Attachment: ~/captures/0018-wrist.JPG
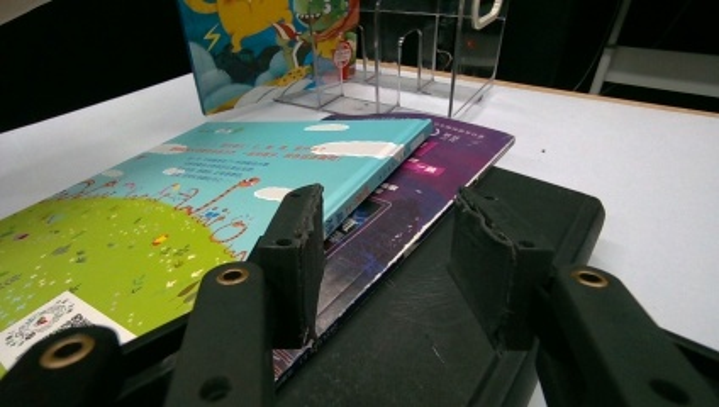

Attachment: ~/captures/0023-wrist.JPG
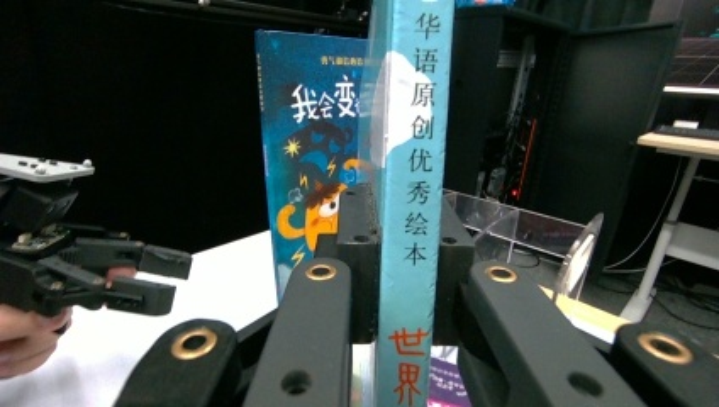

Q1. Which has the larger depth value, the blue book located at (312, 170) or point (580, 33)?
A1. point (580, 33)

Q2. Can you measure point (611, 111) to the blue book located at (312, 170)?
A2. around 154.9 centimetres

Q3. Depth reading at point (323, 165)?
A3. around 37.7 centimetres

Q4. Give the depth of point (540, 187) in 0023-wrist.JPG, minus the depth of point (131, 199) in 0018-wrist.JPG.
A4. 169.2 centimetres

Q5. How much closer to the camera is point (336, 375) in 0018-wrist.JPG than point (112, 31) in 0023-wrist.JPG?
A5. 66.6 centimetres

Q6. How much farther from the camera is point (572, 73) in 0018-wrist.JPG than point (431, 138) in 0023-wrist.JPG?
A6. 153.1 centimetres

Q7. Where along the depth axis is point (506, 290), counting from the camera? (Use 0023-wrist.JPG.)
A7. around 7.1 centimetres

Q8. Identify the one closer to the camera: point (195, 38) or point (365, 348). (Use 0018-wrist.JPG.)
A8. point (365, 348)

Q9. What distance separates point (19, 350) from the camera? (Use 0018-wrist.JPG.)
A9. around 14.5 centimetres

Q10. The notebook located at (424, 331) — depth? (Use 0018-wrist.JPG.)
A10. around 15.0 centimetres

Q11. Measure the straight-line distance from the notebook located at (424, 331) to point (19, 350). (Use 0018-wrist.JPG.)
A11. around 16.1 centimetres

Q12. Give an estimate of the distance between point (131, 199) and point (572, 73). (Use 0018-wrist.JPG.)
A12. around 182.4 centimetres

